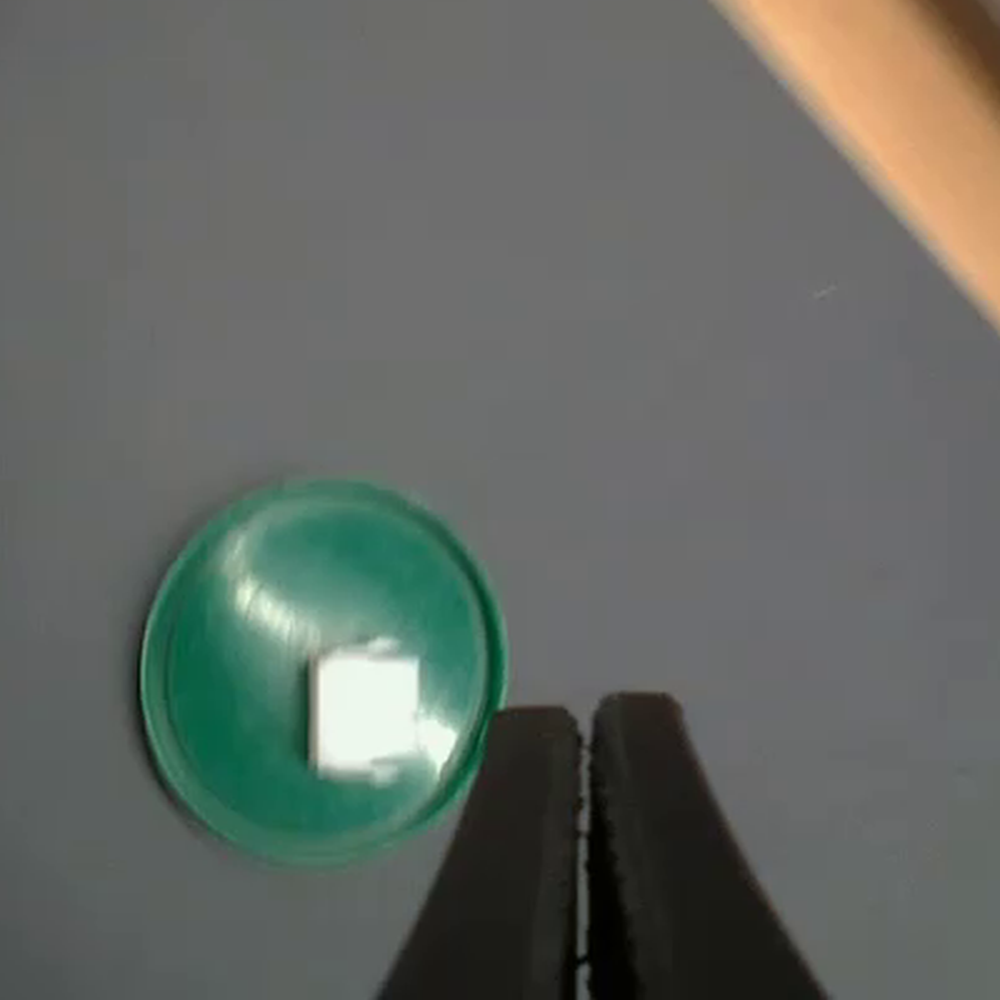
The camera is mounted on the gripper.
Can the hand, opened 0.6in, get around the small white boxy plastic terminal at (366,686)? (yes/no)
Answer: No.
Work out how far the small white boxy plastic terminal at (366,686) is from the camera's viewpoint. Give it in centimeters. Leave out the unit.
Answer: 37.6
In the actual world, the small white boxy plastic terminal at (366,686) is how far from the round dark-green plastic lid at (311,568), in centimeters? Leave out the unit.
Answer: 3.2
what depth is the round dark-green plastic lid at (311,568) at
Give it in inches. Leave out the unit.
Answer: 14.9
